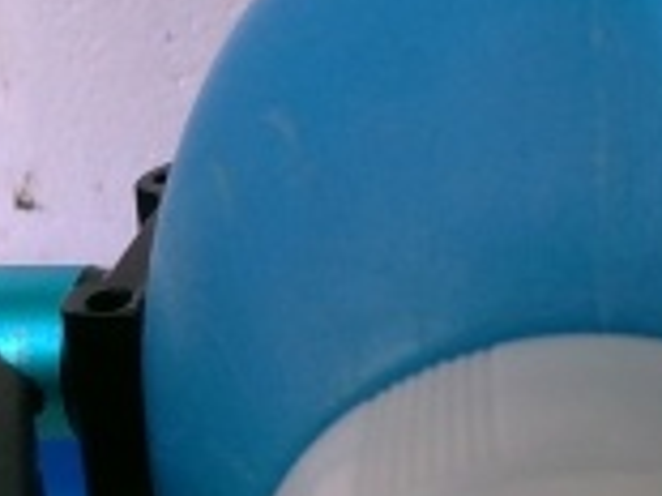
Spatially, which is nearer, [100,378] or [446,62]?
[446,62]

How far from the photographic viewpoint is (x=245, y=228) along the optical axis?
3.22 inches

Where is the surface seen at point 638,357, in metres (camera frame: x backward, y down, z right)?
(-0.068, 0.008, 0.023)

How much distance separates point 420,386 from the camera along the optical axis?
2.82 inches

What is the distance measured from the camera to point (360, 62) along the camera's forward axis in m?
0.080

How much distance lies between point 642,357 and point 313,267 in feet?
0.090

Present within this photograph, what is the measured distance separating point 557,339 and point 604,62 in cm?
2.4

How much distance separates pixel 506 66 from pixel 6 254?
273 mm

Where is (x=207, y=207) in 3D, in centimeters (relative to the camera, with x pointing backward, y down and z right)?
(-8.5, -0.4, -1.1)

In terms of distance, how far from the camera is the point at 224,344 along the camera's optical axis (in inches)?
3.23

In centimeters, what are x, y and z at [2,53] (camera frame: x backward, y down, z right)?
(-29.4, -6.1, -10.2)

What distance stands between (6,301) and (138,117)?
0.204 metres

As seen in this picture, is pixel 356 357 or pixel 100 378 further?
pixel 100 378

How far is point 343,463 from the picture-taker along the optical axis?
0.067 metres

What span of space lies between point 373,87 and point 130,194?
242 mm

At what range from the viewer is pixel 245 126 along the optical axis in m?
0.084

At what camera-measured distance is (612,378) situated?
0.066m

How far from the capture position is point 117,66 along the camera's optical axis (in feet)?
0.965

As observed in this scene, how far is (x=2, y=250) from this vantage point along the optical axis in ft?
1.047
